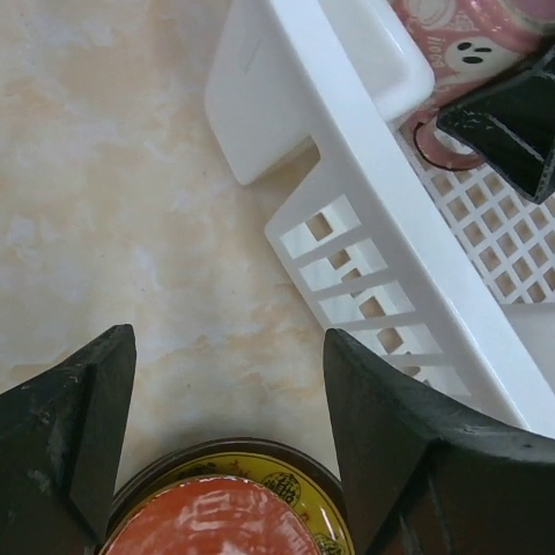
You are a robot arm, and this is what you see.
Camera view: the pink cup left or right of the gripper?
Right
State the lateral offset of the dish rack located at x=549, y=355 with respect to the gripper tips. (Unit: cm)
Right 14.8 cm
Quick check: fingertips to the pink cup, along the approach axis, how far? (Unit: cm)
Approx. 14.4 cm
